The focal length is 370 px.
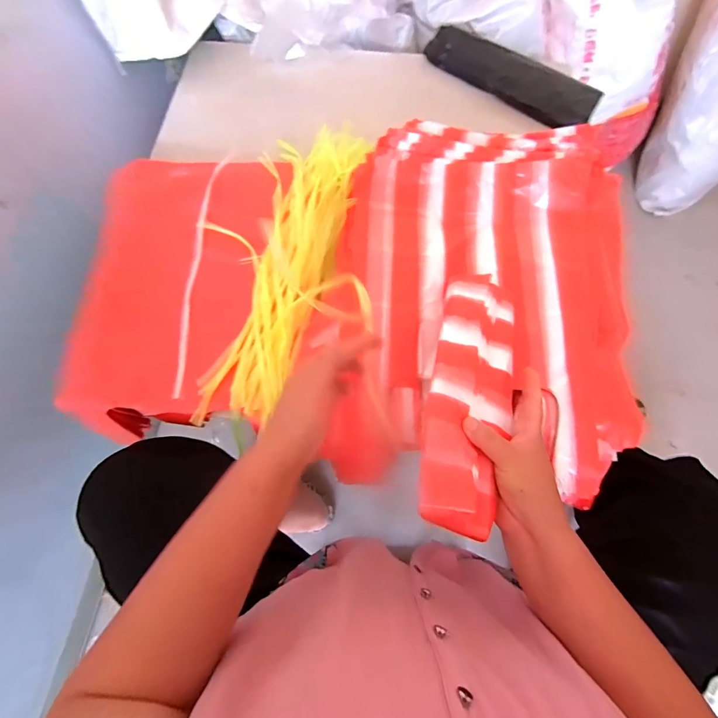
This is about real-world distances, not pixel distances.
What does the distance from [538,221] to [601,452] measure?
1.064 ft

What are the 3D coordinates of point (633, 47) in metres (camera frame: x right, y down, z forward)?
(0.619, -0.702, 0.823)

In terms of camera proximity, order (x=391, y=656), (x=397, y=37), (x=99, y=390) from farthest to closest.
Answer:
1. (x=397, y=37)
2. (x=99, y=390)
3. (x=391, y=656)

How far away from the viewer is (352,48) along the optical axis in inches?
30.67

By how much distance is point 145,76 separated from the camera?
0.757 metres

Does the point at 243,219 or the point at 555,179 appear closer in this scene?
the point at 555,179

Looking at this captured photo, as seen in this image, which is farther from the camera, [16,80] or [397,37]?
[397,37]

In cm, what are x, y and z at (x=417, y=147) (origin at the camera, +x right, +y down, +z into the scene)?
(8.6, -31.3, 54.1)

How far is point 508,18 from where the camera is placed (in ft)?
2.453

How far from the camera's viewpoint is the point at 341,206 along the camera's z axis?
1.955 feet

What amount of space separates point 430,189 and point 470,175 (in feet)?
0.205

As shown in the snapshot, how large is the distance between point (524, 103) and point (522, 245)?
15.40 inches

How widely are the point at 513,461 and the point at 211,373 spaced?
0.409 metres

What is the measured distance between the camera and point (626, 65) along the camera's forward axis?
0.855 m

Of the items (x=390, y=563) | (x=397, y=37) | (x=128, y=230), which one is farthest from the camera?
(x=397, y=37)

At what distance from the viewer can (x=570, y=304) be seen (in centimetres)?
48.9

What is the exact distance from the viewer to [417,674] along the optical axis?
0.254m

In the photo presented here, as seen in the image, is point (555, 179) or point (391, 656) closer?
point (391, 656)

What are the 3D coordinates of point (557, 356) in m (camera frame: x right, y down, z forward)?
(0.257, -0.003, 0.472)

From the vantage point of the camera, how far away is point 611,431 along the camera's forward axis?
17.89 inches

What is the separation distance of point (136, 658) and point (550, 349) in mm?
513

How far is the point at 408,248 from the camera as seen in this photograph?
519 millimetres

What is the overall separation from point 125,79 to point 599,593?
3.602ft
